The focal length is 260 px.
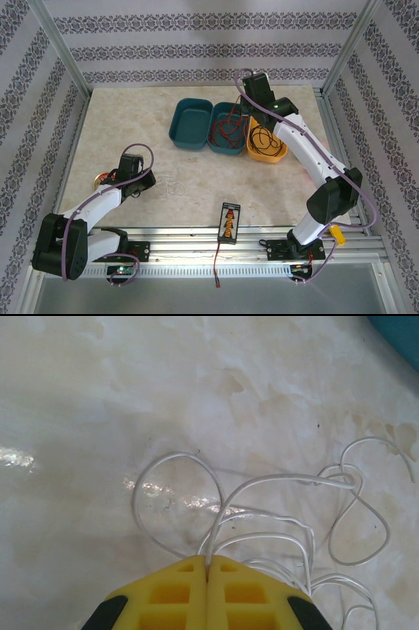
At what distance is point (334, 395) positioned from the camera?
161mm

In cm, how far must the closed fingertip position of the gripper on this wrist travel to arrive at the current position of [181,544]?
2.9

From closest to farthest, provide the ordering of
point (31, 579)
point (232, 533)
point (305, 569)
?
point (31, 579), point (232, 533), point (305, 569)

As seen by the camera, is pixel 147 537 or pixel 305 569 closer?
pixel 147 537

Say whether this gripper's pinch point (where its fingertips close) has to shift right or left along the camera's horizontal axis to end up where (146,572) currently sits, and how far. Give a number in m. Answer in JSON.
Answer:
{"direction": "left", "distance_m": 0.027}

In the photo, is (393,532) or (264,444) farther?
(393,532)

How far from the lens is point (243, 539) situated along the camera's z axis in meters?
0.13

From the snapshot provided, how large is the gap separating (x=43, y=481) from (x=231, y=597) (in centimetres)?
8.0

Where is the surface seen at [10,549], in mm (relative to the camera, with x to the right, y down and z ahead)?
(-71, 27, 93)

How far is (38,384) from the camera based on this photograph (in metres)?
0.10

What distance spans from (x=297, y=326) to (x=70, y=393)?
0.13m

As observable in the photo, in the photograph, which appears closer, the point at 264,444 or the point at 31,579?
the point at 31,579

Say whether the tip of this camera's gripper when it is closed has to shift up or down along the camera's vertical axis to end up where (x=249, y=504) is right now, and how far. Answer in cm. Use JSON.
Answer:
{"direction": "up", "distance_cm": 1.9}

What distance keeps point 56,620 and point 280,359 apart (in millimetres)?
164

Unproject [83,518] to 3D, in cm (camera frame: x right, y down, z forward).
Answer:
(-4.9, 1.8, 10.3)

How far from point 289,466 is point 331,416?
0.152 feet

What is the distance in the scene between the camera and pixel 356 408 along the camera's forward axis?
17.0 cm

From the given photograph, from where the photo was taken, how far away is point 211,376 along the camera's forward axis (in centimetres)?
12.5

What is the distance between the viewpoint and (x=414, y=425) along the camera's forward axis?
198 mm

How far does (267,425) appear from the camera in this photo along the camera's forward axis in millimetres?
140

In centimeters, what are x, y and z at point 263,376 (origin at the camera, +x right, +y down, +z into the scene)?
(3.2, -5.3, 13.8)

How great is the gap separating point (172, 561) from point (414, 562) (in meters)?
0.20

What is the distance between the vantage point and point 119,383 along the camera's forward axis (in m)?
0.11

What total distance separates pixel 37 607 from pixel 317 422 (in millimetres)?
166

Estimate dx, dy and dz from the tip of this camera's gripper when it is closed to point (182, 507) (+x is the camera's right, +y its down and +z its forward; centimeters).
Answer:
(-1.1, -1.9, 2.7)

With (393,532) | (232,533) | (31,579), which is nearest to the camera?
(31,579)

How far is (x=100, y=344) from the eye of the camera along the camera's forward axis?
105 mm
